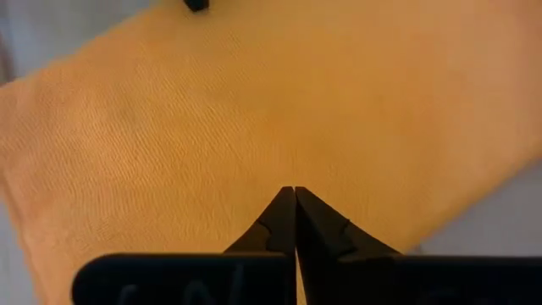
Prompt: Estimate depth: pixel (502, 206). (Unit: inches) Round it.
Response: 5in

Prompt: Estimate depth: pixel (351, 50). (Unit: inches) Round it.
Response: 6in

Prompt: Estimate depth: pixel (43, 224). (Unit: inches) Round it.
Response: 6in

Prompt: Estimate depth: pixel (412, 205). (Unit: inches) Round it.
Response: 5in

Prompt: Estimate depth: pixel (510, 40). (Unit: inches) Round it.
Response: 6in

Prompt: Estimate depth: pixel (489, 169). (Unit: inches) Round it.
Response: 5in

